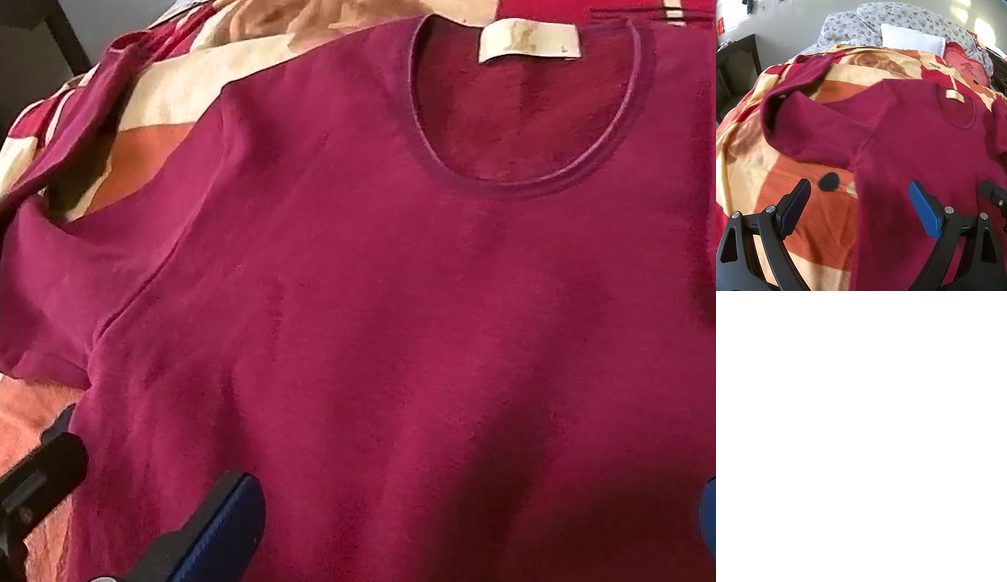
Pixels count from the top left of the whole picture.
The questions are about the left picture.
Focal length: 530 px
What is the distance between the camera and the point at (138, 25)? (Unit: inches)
Roughly 57.3 inches from the viewpoint.
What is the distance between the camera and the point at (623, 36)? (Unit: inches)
Roughly 7.9 inches from the viewpoint.
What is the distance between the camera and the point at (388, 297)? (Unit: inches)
Roughly 8.0 inches from the viewpoint.
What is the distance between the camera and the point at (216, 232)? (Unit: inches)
Roughly 10.1 inches from the viewpoint.
